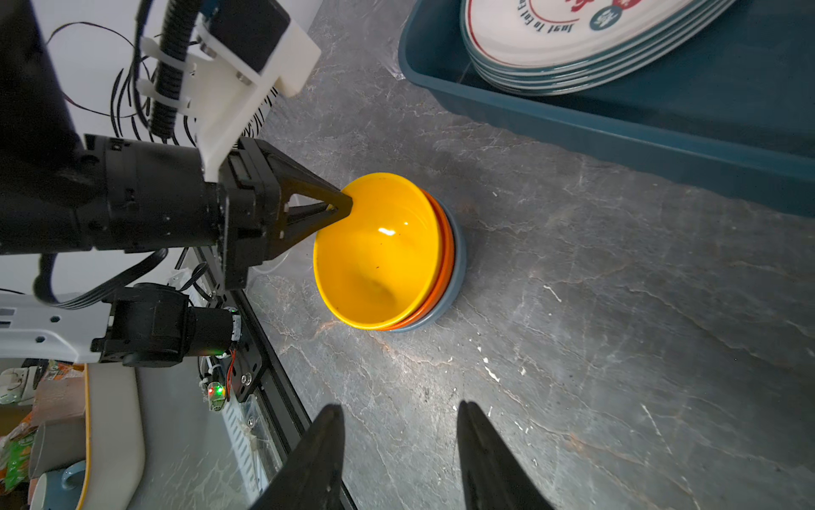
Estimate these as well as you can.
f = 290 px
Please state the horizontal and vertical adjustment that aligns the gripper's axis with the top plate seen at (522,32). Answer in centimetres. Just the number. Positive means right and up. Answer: 10.7, 13.5
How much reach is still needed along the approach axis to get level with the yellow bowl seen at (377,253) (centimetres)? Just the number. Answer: 17.7
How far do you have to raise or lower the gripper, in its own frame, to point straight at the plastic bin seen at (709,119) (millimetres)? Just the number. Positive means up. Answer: 78
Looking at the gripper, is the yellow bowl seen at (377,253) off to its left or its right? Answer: left
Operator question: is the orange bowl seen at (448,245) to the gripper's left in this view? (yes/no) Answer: No.
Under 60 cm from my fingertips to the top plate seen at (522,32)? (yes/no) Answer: Yes.
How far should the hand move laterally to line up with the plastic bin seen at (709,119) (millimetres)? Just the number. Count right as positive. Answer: 197
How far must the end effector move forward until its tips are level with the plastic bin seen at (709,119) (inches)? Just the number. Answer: 5.1
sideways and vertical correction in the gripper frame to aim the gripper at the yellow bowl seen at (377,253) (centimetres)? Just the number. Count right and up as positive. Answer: -1.6, -3.3
